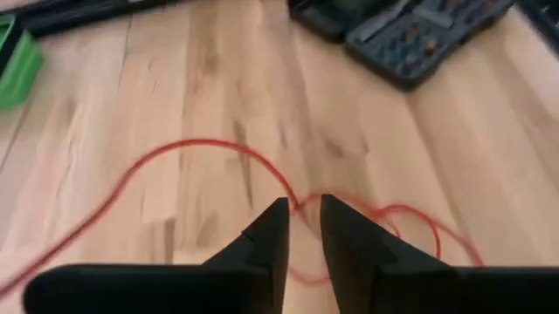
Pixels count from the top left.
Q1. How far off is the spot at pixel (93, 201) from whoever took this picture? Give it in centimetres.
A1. Estimated at 27.4 cm.

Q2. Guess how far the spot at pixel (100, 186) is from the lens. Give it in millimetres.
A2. The camera is 281 mm from the spot at pixel (100, 186).

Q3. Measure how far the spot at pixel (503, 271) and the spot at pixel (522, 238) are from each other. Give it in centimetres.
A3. I get 21.7 cm.

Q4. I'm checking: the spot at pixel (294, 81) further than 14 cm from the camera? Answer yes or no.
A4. Yes.

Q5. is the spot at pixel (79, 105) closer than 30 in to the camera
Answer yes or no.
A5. Yes.

